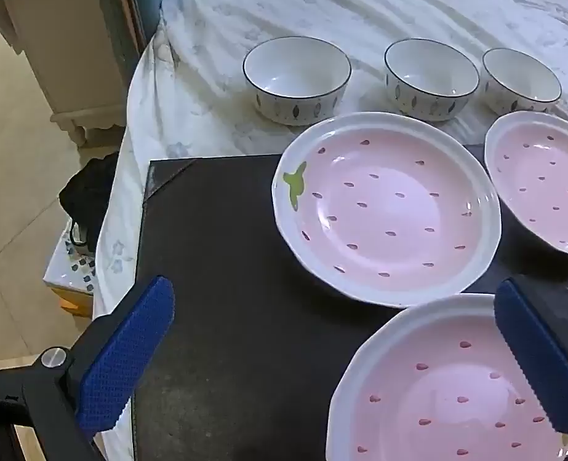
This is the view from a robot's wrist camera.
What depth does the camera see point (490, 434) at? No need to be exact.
0.21 meters
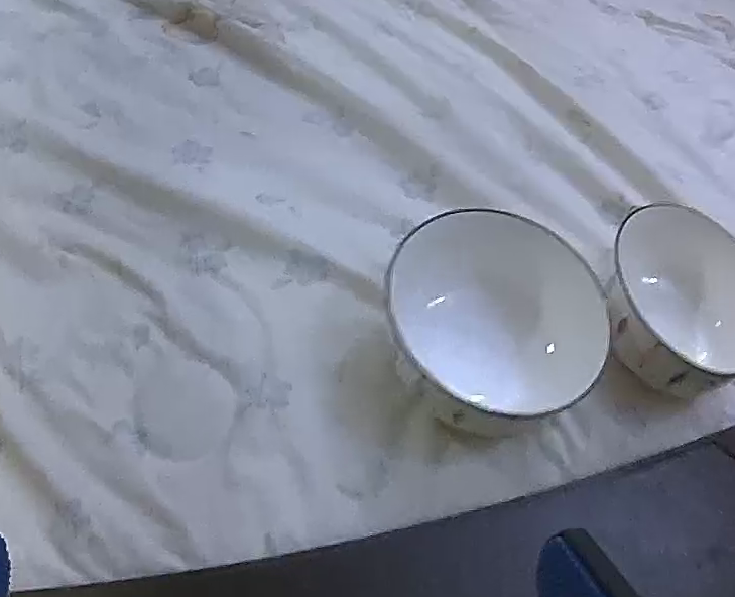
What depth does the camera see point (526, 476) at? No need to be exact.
0.29 meters
